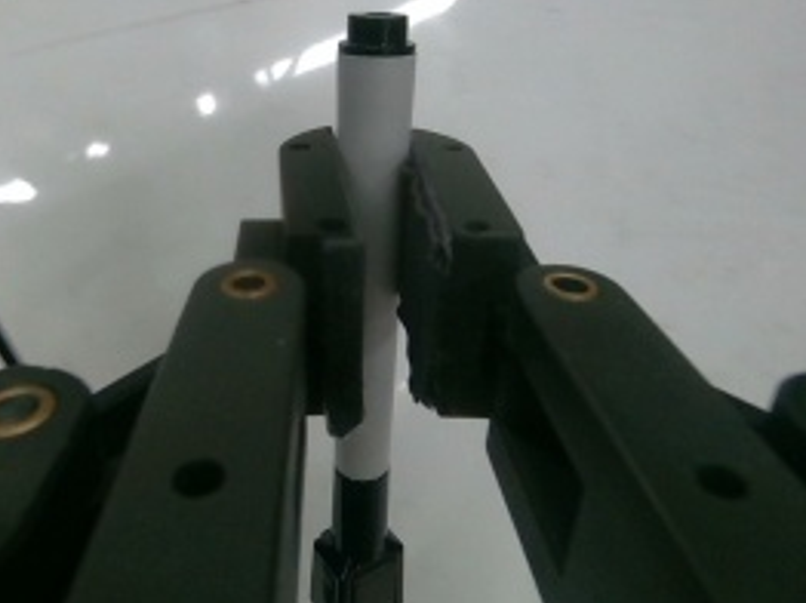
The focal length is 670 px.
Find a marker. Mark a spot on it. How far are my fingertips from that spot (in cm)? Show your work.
Where the fingertips would meet: pixel (355, 220), depth ~ 10.8 cm
Marker: pixel (376, 53), depth ~ 9.9 cm
Ahead = object depth - fingertip depth = 9.9 - 10.8 = -0.9 cm
Right of the fingertips ~ 0.3 cm
Down from the fingertips ~ -2.4 cm
Total distance = sqrt(ahead**2 + right**2 + down**2) = sqrt((-0.9)**2 + 0.3**2 + (-2.4)**2) = 2.6 cm
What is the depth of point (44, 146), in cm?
13.8
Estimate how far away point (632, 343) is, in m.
0.07
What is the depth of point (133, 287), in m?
0.14
